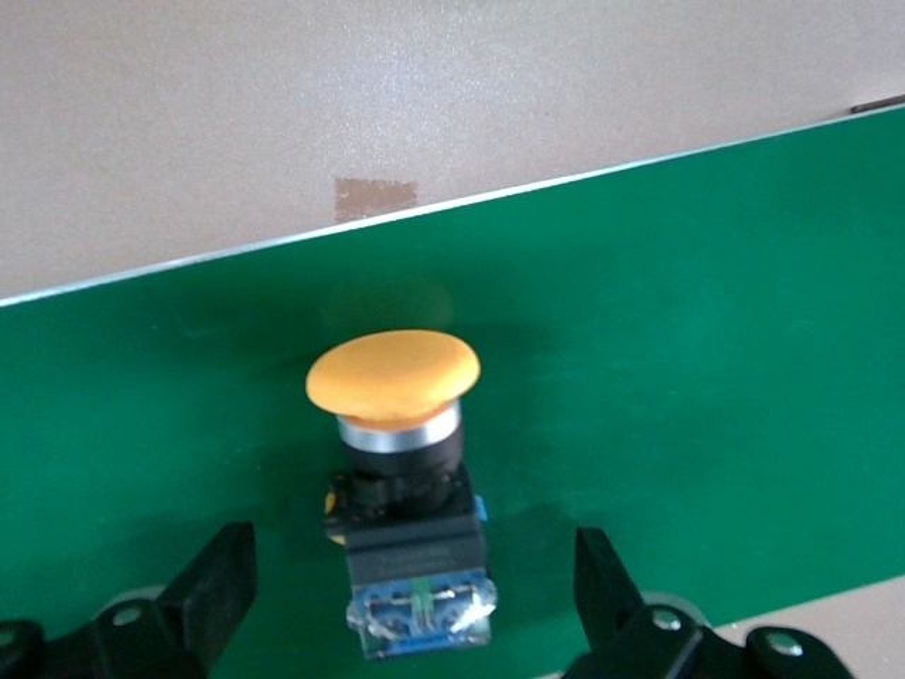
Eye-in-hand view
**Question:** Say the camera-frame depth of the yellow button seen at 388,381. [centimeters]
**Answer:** 12.3 centimeters.

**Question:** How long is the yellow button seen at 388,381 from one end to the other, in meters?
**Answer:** 0.039 meters.

